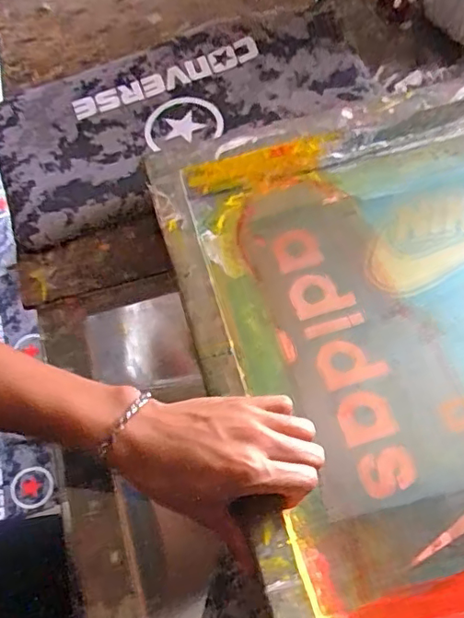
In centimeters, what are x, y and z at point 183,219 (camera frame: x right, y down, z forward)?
(-3.9, -7.0, 48.4)

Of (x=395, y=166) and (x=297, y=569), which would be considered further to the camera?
(x=395, y=166)

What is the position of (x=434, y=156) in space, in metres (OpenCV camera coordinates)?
(0.189, -0.139, 0.557)

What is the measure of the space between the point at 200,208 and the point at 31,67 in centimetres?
28.1

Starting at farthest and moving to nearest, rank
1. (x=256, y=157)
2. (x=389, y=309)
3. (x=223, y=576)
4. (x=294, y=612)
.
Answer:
(x=256, y=157) → (x=389, y=309) → (x=223, y=576) → (x=294, y=612)

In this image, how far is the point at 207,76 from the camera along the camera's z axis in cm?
63.2

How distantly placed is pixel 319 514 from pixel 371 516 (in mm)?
37

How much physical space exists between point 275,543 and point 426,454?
0.445ft

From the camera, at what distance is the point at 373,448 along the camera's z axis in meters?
0.41

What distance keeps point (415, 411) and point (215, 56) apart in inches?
16.58

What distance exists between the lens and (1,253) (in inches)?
50.73

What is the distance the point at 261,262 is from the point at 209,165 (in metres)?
0.10

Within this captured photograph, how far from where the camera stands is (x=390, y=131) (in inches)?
21.37

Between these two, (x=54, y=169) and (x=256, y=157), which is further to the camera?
(x=54, y=169)

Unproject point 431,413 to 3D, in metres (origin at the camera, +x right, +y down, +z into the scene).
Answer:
(0.150, 0.080, 0.426)

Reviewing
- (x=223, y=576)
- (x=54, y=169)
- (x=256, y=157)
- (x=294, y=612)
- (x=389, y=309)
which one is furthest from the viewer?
(x=54, y=169)

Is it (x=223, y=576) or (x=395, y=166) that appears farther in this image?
(x=395, y=166)

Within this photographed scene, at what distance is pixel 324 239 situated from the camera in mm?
516

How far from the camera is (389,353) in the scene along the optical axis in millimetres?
457

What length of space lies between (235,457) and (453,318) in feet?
0.77

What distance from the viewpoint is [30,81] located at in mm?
651

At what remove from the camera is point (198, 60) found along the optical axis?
24.74 inches

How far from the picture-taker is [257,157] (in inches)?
20.72
